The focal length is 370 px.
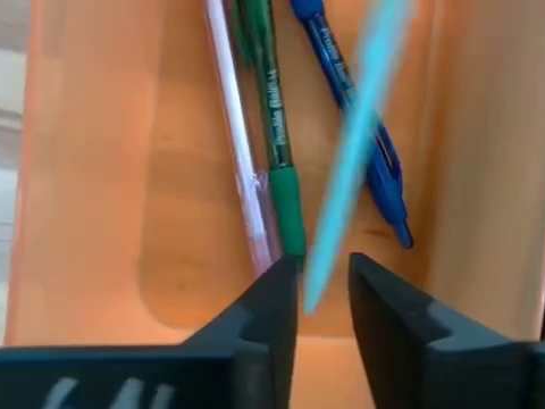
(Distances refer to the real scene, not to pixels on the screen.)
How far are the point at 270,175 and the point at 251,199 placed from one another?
1.2 cm

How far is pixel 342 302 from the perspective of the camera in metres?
0.151

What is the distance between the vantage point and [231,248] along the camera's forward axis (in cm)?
14.9

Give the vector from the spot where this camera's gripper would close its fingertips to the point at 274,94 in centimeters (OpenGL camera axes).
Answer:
(-1.6, 6.0, -3.1)

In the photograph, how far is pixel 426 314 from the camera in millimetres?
67

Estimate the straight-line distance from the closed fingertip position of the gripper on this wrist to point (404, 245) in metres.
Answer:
0.053

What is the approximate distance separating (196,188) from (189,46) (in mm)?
55

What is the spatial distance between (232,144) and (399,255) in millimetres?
82

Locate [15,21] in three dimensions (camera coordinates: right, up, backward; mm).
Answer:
(-94, 67, -140)

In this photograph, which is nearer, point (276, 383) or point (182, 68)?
point (276, 383)

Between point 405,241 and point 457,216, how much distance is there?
0.071 ft

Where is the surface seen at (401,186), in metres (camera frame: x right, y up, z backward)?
(0.052, 0.007, -0.146)

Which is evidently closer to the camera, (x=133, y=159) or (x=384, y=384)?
(x=384, y=384)

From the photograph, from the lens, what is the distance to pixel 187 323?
14.9 cm

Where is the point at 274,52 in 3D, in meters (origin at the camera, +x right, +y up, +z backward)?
(0.001, 0.058, -0.140)

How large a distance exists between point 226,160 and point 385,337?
0.310ft

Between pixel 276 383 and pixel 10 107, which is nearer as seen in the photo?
pixel 276 383

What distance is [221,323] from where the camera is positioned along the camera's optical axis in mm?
65

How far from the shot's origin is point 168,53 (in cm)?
14.3

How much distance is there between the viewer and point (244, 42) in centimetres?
14.3

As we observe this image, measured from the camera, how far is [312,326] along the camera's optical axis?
15.1 centimetres

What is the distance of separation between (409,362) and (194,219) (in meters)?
0.103

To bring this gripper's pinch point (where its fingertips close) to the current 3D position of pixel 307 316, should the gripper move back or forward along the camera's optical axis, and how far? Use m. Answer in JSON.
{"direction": "forward", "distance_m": 0.042}

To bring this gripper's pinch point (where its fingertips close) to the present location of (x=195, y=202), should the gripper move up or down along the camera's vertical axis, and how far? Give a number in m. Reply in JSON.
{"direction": "up", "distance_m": 0.019}

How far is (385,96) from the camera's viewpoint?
5.86 inches
